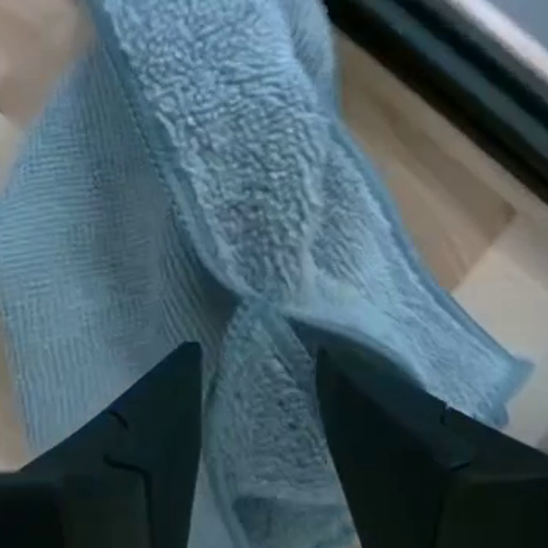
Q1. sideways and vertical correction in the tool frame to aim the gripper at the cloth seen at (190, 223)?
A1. 1.9cm left; 2.8cm up.

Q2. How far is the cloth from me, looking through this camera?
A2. 11.5cm.

